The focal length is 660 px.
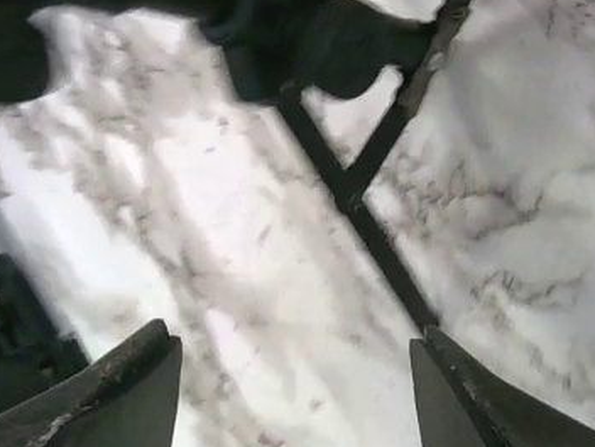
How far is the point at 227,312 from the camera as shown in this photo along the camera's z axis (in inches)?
11.53

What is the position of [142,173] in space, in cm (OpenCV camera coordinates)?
(-7.6, -2.4, 33.1)

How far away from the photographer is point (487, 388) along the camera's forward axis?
0.100 m

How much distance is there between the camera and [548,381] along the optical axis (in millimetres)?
195

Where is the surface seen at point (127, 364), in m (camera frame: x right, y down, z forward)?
(-0.030, 0.025, 0.116)

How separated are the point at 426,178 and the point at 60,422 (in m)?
0.157

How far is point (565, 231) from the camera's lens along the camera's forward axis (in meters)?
0.191

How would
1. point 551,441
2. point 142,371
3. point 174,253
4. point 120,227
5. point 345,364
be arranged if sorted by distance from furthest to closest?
point 120,227, point 174,253, point 345,364, point 142,371, point 551,441

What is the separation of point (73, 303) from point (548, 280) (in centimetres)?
27.8

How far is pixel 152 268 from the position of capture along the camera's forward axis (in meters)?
0.329

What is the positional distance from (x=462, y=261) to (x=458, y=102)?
5.1 centimetres

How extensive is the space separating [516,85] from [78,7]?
0.440ft

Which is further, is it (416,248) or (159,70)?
(159,70)

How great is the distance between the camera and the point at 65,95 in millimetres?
378

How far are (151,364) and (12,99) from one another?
0.171 feet

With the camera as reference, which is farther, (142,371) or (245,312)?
(245,312)

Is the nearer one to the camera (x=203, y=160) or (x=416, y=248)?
(x=416, y=248)

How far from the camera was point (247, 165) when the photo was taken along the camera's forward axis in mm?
281

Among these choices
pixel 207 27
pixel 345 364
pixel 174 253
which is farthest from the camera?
pixel 174 253

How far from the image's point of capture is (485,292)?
0.208 meters

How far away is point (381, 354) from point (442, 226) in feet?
0.174

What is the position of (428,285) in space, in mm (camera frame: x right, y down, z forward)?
(44, 21, 223)

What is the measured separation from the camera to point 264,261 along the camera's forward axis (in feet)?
0.904
